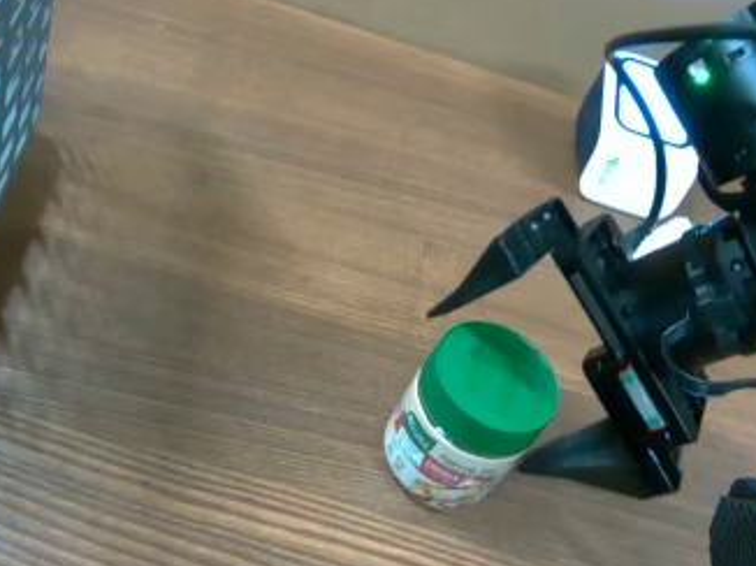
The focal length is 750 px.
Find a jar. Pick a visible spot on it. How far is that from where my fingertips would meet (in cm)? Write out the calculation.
Where the fingertips would meet: pixel (334, 520), depth ≈ 9.5 cm
Jar: pixel (471, 416), depth ≈ 35.0 cm
Forward = object depth - fingertip depth = 35.0 - 9.5 = 25.5 cm
Right of the fingertips ≈ 6.1 cm
Down from the fingertips ≈ 4.2 cm
Straight-line distance = sqrt(forward^2 + right^2 + down^2) = sqrt(25.5^2 + 6.1^2 + 4.2^2) = 26.6 cm
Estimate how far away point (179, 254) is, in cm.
48.4
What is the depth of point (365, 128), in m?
0.632
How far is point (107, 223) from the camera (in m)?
0.485
